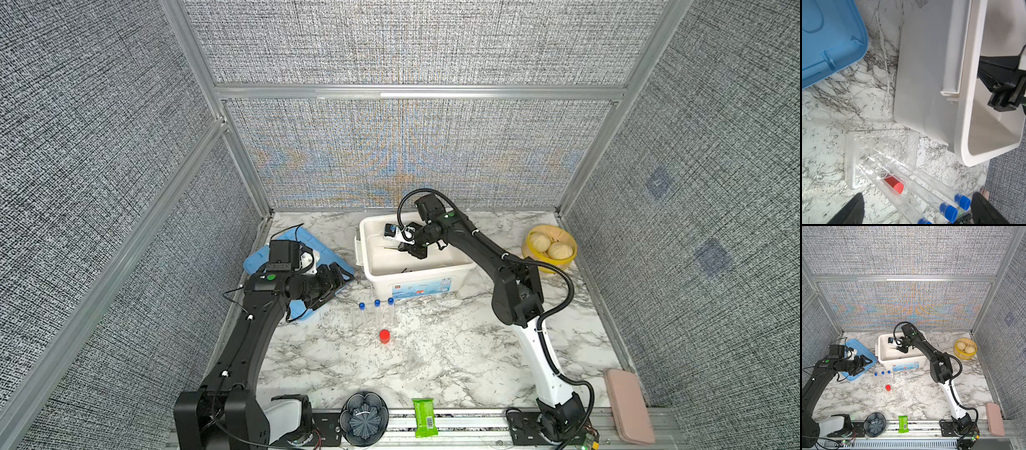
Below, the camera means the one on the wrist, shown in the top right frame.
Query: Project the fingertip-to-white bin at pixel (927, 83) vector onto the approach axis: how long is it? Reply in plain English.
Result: 13.1 centimeters or so.
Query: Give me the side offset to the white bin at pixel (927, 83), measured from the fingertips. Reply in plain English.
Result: Close to 1.7 centimeters right.
